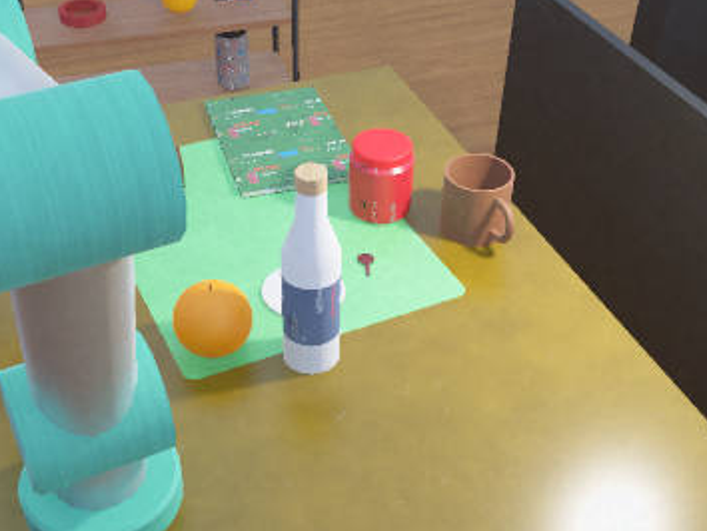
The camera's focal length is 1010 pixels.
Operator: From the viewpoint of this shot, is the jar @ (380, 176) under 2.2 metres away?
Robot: Yep.
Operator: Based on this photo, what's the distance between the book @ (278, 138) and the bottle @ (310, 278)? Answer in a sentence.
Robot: The estimated distance from the bottle @ (310, 278) to the book @ (278, 138) is 0.47 metres.
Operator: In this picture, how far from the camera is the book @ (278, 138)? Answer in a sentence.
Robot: The range from the camera to the book @ (278, 138) is 1.39 metres.
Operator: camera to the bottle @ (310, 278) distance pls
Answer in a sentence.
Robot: In this image, the depth of the bottle @ (310, 278) is roughly 0.97 metres.
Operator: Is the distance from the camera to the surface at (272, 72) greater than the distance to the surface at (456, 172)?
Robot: Yep.
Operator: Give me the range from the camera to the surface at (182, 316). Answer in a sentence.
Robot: The surface at (182, 316) lies at roughly 1.02 metres from the camera.
